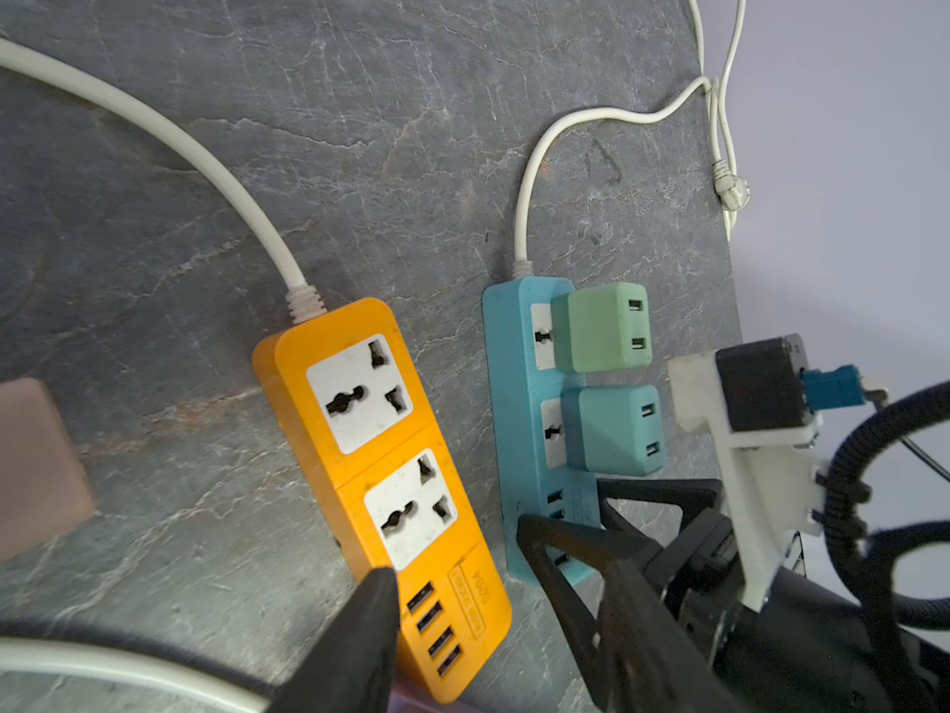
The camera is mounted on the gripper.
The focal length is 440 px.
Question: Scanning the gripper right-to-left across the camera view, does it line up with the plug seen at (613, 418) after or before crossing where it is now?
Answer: Before.

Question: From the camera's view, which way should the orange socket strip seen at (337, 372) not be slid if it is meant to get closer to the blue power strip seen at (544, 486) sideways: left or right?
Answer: Left.

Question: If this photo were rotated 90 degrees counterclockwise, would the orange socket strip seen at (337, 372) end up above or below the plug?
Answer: Below.

